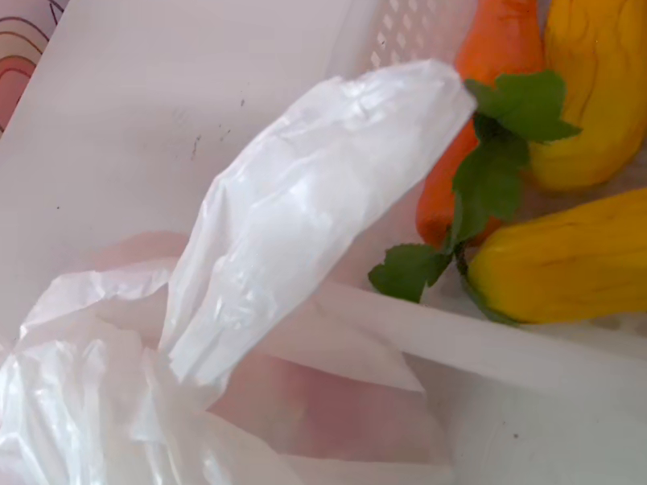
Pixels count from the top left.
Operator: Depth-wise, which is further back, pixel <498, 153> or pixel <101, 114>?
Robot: Pixel <101, 114>, by depth.
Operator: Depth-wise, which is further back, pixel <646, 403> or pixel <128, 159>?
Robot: Pixel <128, 159>, by depth.
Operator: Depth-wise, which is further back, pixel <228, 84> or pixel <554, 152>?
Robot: Pixel <228, 84>, by depth.
